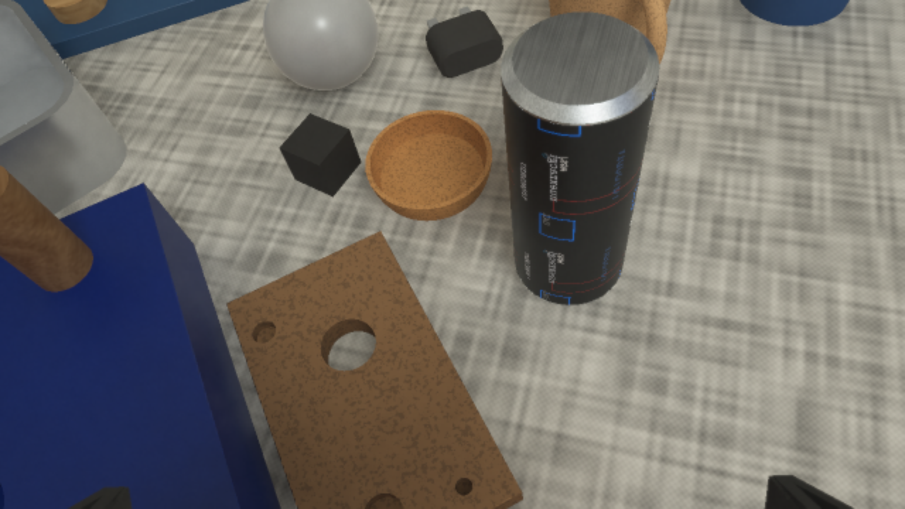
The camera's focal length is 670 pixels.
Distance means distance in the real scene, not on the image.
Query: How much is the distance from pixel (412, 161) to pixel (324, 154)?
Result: 5 cm
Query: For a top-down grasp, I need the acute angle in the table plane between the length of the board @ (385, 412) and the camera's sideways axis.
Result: 64°
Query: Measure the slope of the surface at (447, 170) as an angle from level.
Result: 0°
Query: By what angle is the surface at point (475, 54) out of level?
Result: 90°
